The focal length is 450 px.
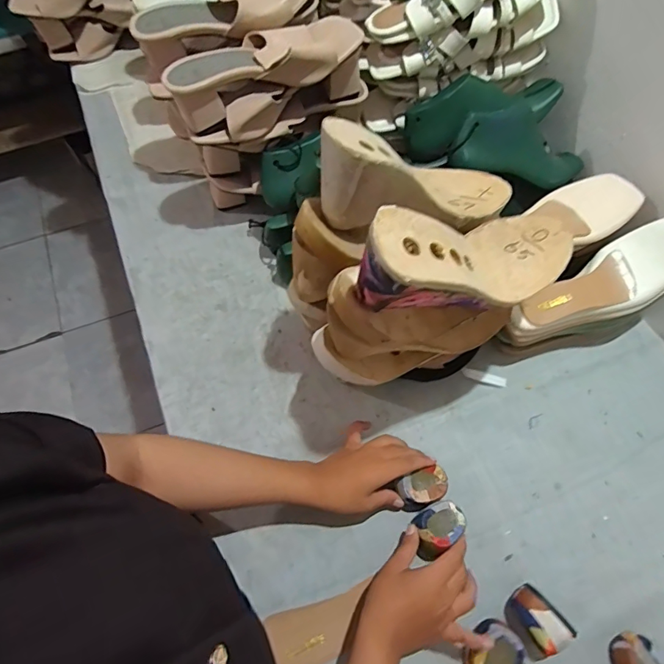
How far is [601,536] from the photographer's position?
1.789ft

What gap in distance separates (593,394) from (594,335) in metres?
0.089

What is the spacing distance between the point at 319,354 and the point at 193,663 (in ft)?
1.045

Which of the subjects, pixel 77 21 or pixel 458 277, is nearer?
pixel 458 277

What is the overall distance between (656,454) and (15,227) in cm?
185.9

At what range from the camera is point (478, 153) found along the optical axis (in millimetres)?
611

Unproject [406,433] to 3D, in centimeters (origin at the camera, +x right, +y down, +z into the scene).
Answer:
(9.8, 13.2, 59.6)

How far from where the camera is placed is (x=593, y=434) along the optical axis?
591 millimetres

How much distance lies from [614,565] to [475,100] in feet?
2.012

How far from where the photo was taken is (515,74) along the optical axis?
66.4cm

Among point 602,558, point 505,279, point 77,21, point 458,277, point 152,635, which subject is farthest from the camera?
point 77,21

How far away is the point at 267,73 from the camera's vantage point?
528 millimetres

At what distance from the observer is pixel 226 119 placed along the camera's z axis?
55.0cm

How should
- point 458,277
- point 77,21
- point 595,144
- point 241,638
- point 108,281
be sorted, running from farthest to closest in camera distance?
point 108,281 > point 77,21 > point 595,144 > point 458,277 > point 241,638

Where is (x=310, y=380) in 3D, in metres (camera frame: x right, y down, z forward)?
(-0.030, 0.066, 0.619)

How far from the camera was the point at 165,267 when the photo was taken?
2.234 ft

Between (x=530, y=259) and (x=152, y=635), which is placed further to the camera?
(x=530, y=259)

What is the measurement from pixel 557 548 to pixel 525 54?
0.661 meters

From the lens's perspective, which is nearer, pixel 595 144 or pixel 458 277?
pixel 458 277

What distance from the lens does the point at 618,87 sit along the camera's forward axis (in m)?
0.601

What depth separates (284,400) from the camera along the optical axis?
606mm

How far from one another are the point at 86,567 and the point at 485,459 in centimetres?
48.1

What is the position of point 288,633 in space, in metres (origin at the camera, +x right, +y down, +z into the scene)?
(-0.047, 0.328, 0.495)
